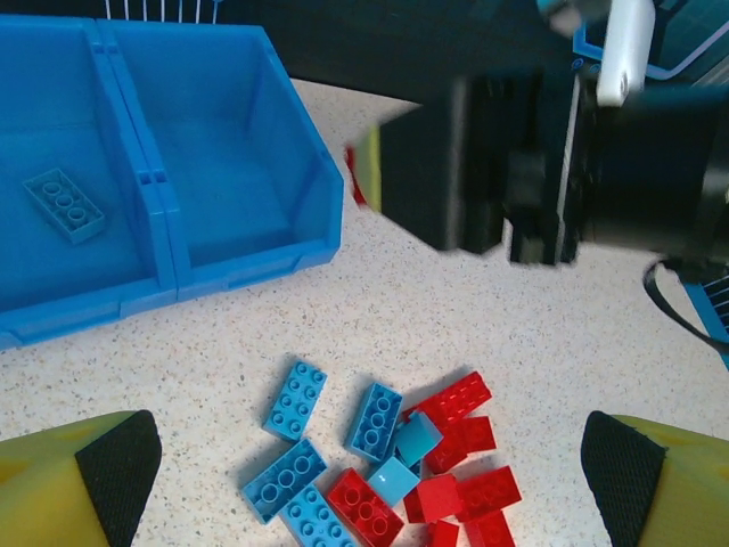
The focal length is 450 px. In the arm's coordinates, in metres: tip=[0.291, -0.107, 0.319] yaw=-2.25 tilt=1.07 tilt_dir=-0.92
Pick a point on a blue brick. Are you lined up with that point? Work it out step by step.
Blue brick: at (67, 205)
Where the gripper would land if it went straight down: (212, 509)
Error right in the image ≈ -0.167 m
Error up in the image ≈ 0.225 m
Image right, in the arm's axes = (cos(yaw), sin(yaw)) = (cos(-2.25), sin(-2.25)) = (-0.628, -0.778)
Image up, in the arm's axes = (-sin(yaw), cos(yaw)) = (0.778, -0.628)
Move = error right · image right + error up · image up = -0.167 · (-0.628, -0.778) + 0.225 · (0.778, -0.628) = (0.280, -0.011) m
Goal = tip + move = (0.291, -0.107) + (0.280, -0.011) = (0.571, -0.118) m
Distance to move = √(0.280² + (-0.011)²) = 0.280 m
Lined up (within 0.02 m)? 0.280 ≥ 0.02, so no
